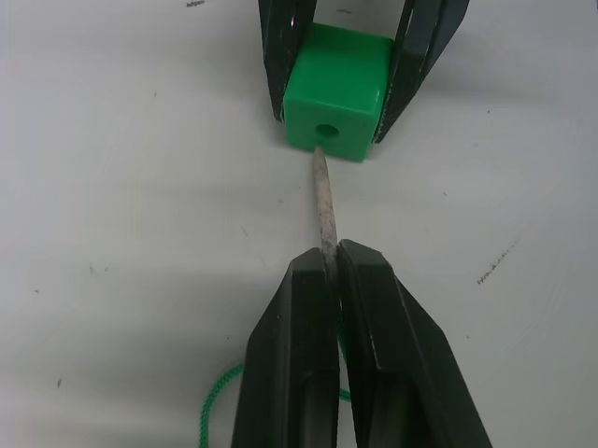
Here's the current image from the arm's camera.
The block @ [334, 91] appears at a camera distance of 10.2 centimeters.
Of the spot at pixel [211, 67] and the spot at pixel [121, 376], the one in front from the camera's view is the spot at pixel [121, 376].
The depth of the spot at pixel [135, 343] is 10.7 centimeters.
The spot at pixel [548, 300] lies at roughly 11.0 centimeters from the camera.
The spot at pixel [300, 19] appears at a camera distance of 10.2 centimeters.
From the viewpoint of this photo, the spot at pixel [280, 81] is 10.7 centimeters away.
